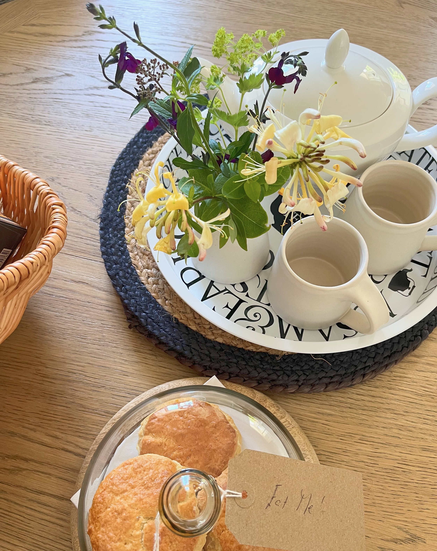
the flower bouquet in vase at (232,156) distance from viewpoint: 0.49 metres
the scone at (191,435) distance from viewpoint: 0.51 metres
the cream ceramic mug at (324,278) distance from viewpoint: 0.59 metres
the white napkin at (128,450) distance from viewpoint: 0.52 metres
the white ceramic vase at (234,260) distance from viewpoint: 0.56 metres
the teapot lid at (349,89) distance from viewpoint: 0.56 metres
